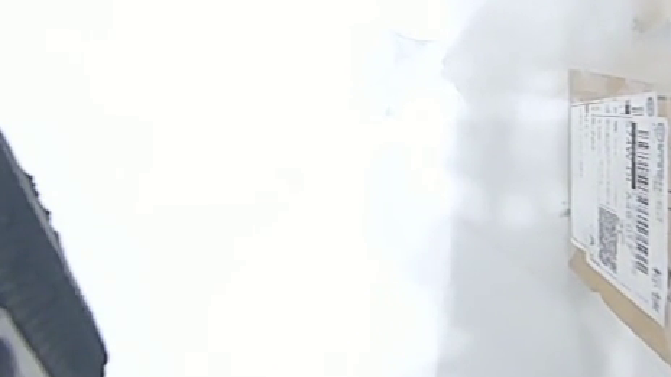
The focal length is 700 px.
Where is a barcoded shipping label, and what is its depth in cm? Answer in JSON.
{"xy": [621, 142], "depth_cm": 29.1}
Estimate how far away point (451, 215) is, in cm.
39.0
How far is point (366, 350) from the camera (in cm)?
39.8
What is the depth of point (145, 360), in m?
0.40
